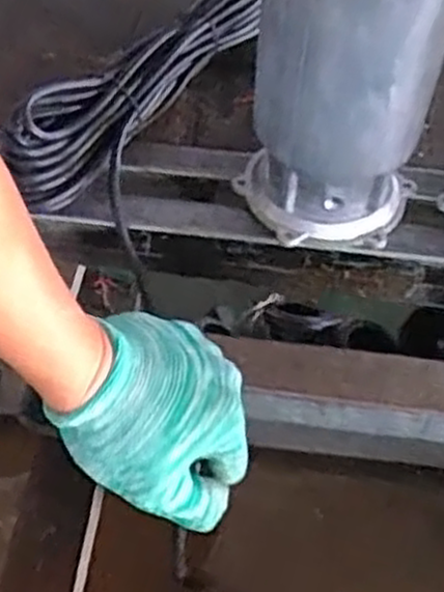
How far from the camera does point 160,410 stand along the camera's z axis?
1.428 feet

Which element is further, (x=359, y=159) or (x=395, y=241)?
(x=395, y=241)

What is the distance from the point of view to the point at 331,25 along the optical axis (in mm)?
487

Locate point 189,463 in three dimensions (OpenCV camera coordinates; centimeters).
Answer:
(-1.8, 8.9, 43.7)

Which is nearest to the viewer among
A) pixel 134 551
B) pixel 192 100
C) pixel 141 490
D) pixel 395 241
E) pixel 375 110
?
pixel 141 490

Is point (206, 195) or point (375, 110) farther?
point (206, 195)

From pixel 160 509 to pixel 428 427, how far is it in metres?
0.206

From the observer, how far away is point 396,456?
1.897 feet

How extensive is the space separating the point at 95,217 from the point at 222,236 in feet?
0.330

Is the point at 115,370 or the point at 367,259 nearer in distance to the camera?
the point at 115,370

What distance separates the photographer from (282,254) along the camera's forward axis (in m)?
0.640

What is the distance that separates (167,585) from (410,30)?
0.392 m

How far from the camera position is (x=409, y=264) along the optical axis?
636 millimetres

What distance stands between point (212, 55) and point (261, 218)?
8.20 inches

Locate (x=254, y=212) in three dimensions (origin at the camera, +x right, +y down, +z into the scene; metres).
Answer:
(0.026, -0.067, 0.644)

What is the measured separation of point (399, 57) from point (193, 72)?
0.287 metres

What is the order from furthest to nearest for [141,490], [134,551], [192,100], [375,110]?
[192,100] → [134,551] → [375,110] → [141,490]

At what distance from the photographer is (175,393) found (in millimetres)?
441

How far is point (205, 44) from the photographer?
2.426 ft

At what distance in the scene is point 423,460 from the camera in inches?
22.83

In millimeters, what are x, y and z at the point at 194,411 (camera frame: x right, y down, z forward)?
(-15, 61, 440)

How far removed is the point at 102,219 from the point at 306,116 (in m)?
0.181

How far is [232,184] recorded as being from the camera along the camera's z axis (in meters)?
0.660
